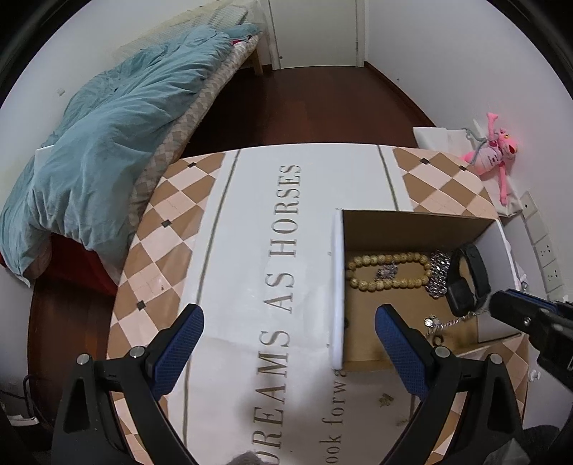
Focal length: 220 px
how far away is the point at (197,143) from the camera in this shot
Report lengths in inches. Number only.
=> 44.7
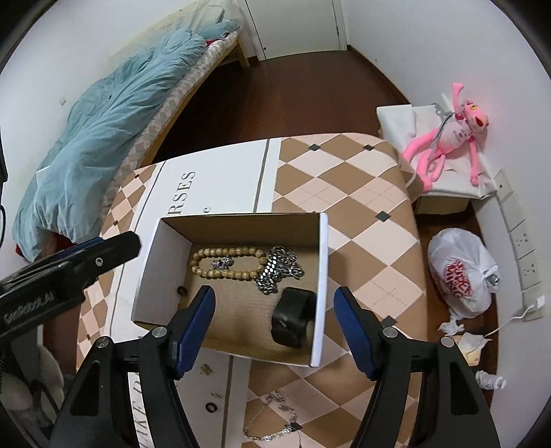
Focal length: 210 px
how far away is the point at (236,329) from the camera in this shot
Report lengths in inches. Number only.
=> 8.4
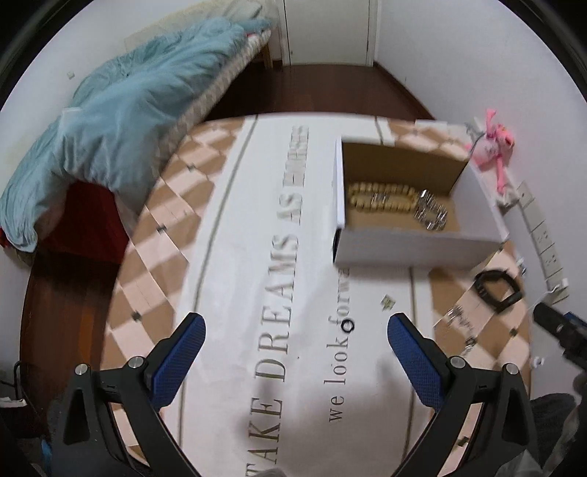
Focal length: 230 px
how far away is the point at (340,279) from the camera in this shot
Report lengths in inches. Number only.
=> 8.8
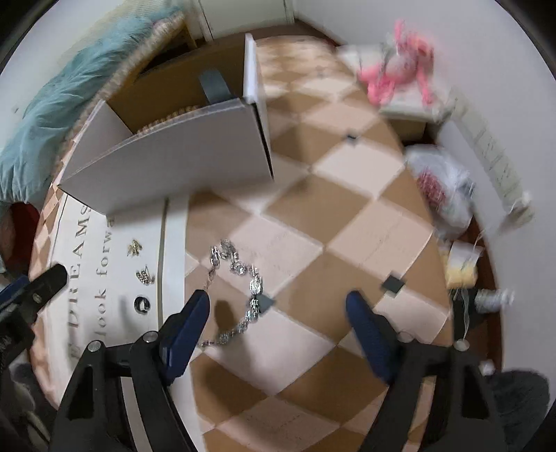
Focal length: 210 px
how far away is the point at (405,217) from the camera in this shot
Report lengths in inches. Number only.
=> 5.2
